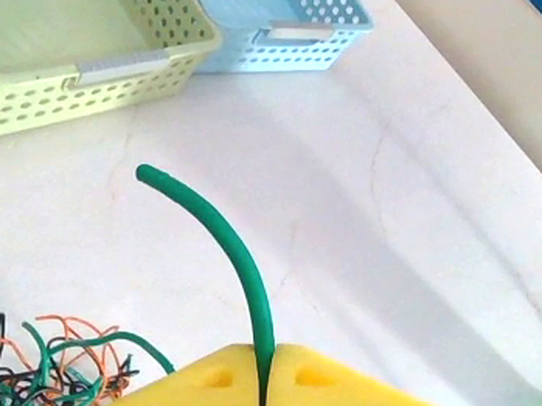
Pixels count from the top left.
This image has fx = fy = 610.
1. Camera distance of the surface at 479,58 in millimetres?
840 mm
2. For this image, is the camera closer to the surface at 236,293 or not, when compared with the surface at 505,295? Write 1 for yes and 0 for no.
1
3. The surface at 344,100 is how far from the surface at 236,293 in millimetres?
293 mm
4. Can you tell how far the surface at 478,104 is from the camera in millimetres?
815 mm
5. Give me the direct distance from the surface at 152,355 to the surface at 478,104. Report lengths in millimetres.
578 mm
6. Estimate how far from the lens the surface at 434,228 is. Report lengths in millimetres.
642 mm
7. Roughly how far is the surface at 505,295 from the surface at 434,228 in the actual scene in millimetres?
98 mm
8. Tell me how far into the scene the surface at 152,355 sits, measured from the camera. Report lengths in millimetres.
427 mm
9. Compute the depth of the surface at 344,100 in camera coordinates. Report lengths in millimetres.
687 mm
